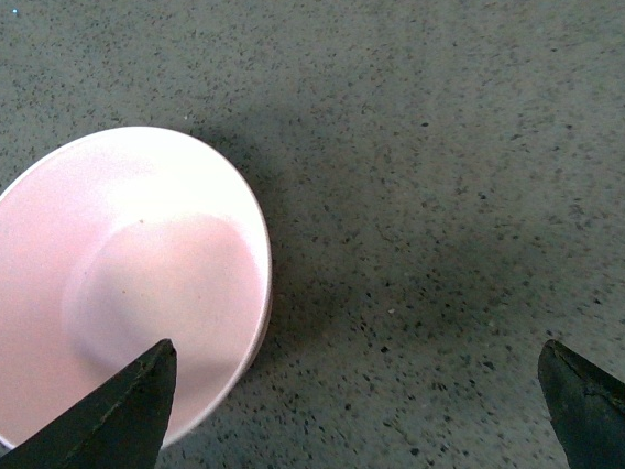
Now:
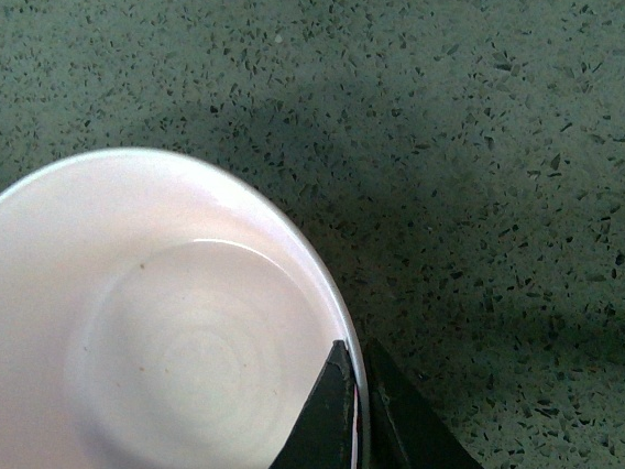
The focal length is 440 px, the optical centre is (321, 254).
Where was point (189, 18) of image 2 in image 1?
out of view
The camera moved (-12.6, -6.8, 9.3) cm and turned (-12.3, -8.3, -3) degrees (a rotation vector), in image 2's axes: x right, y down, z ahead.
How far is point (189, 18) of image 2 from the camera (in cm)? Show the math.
Same point in image 1: out of view, so can't triangulate
Estimated depth ~ 15.3 cm
